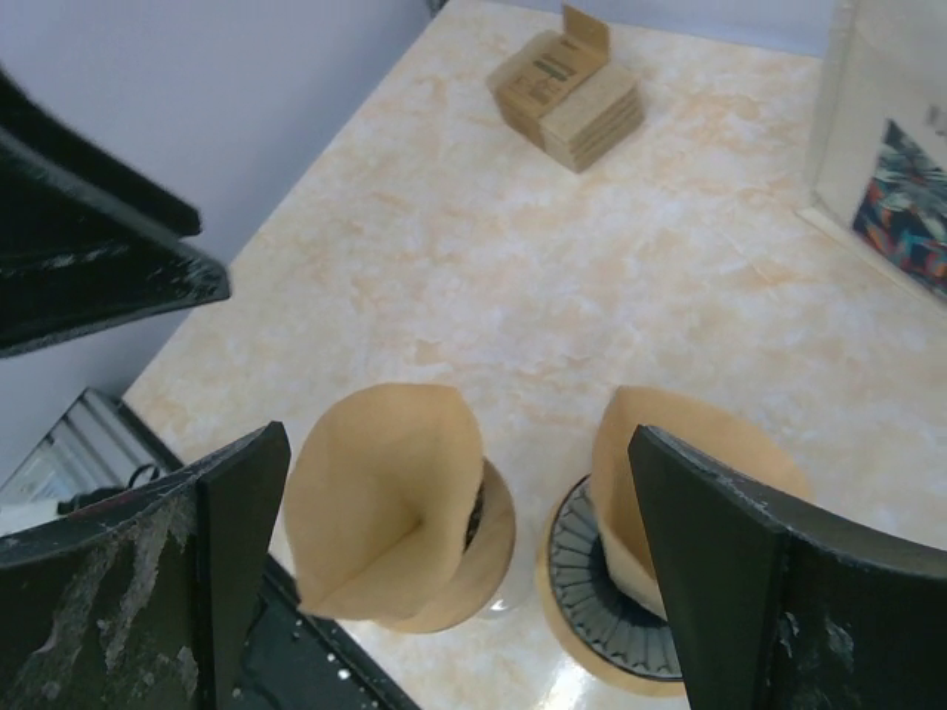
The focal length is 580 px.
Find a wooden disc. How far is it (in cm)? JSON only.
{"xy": [484, 562], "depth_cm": 33.2}
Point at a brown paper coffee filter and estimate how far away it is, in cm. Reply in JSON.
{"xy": [382, 487], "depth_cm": 32.4}
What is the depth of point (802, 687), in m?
0.075
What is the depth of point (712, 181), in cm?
55.6
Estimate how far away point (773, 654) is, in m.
0.082
